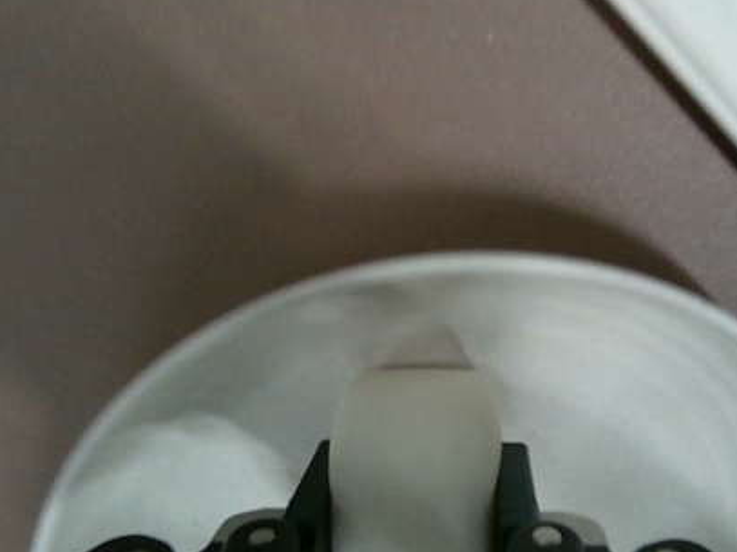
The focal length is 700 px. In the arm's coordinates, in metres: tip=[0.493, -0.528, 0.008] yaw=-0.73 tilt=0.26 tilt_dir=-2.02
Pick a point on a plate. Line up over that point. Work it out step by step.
Plate: at (667, 426)
Going straight down, the gripper lands at: (421, 510)
Error right in the image ~ 0.060 m
Error up in the image ~ 0.015 m
Image right, in the arm's axes = (cos(yaw), sin(yaw)) = (cos(-0.73), sin(-0.73)) = (0.745, -0.667)
Image up, in the arm's axes = (-sin(yaw), cos(yaw)) = (0.667, 0.745)
Move = error right * image right + error up * image up = 0.060 * (0.745, -0.667) + 0.015 * (0.667, 0.745) = (0.055, -0.029) m
New position = tip + move = (0.493, -0.528) + (0.055, -0.029) = (0.548, -0.557) m
Distance to move = sqrt(0.055**2 + (-0.029)**2) = 0.062 m
Lined up to begin with (within 0.02 m)? 0.062 >= 0.02, so no
